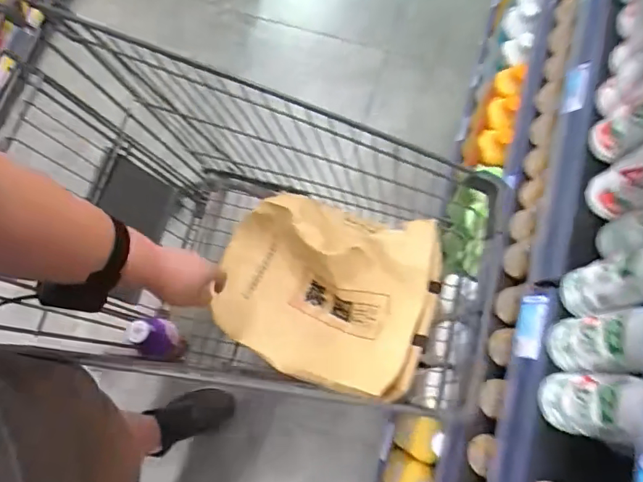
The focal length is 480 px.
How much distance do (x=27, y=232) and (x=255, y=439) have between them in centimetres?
95.7

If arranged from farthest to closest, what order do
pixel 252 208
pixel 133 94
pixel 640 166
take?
pixel 252 208 → pixel 133 94 → pixel 640 166

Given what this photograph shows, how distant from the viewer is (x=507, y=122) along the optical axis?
104.7cm

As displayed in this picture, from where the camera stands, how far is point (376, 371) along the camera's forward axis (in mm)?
734

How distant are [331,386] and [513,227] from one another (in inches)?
16.81

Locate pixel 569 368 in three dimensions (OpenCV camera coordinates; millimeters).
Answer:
(284, 146, 547)

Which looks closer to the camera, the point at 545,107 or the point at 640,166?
the point at 640,166

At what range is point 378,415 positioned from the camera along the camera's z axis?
1.156 metres

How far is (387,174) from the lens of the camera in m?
0.752

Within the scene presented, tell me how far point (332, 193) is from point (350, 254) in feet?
0.433

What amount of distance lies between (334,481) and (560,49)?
1.080 meters

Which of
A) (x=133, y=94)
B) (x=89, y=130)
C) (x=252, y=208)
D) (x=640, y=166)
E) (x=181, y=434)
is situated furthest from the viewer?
(x=181, y=434)

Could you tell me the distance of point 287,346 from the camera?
2.695ft

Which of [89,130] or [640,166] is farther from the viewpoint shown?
[89,130]

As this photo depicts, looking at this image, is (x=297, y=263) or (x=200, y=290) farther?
(x=297, y=263)

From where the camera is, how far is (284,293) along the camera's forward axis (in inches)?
34.67

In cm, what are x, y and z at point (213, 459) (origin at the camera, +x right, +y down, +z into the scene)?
(-28.5, 57.5, 125.6)

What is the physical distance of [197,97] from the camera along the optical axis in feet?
2.454

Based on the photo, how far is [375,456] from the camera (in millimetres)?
1143

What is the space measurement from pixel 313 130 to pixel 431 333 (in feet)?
1.371

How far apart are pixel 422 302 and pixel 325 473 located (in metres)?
0.640

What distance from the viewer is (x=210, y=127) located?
2.730ft

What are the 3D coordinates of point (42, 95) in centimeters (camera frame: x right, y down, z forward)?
(-39.5, -20.7, 67.8)
